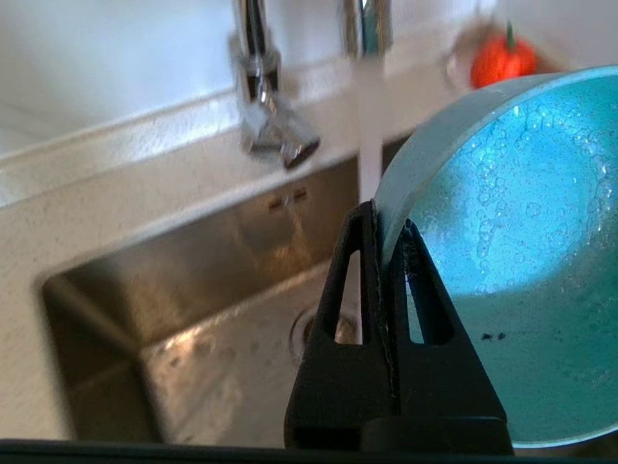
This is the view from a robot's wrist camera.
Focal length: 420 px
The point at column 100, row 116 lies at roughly 16.7 inches from the camera.
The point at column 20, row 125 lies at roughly 15.5 inches from the camera.
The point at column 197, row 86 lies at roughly 17.7 inches from the camera.
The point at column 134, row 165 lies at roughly 18.3 inches from the camera.
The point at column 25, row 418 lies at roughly 12.7 inches from the camera.
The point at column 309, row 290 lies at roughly 24.6 inches from the camera.
